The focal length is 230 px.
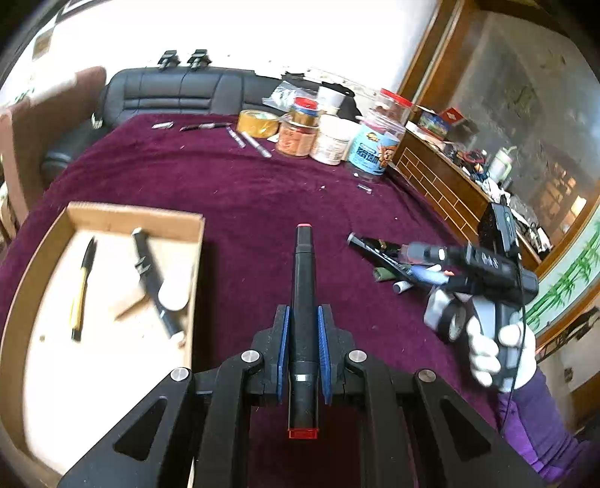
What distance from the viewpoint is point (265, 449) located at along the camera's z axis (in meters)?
0.13

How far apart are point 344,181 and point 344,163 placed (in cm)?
9.8

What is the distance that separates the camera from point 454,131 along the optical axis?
3.499 feet

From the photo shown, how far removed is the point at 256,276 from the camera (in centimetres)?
24.9

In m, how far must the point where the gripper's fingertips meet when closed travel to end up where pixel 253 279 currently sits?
0.13

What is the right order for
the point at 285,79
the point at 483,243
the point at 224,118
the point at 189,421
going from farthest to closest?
1. the point at 285,79
2. the point at 224,118
3. the point at 483,243
4. the point at 189,421

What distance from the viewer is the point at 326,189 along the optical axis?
0.43m

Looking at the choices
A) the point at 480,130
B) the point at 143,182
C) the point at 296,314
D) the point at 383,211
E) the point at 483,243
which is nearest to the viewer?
the point at 296,314

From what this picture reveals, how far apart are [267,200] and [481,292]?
0.33m

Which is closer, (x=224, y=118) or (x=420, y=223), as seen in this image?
(x=420, y=223)

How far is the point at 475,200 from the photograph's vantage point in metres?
0.81

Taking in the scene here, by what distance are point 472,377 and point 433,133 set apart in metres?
1.31

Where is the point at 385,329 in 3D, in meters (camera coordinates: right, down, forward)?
(0.101, 0.091, 0.253)

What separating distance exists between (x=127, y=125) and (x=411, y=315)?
0.75 meters

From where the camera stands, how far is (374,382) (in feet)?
0.20

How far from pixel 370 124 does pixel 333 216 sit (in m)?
0.26

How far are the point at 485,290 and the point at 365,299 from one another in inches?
6.10

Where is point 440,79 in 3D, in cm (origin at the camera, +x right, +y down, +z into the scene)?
(90.4, -113.0, 95.7)

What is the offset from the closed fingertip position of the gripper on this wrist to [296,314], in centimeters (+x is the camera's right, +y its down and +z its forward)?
(-0.2, -0.4, -1.6)

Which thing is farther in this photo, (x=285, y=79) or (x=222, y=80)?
(x=285, y=79)

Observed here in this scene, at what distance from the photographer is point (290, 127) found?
437 mm

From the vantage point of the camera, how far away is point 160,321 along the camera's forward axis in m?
0.18

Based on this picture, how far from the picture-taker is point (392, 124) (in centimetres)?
42.0

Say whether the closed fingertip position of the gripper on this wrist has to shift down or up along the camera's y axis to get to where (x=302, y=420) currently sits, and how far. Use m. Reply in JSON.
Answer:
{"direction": "down", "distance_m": 0.035}

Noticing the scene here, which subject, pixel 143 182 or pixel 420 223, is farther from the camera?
pixel 420 223

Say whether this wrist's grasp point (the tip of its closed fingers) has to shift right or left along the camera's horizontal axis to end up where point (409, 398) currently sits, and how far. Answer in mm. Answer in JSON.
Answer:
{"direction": "right", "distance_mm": 37}

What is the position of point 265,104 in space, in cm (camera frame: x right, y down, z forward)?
(-21.7, -91.1, 117.9)
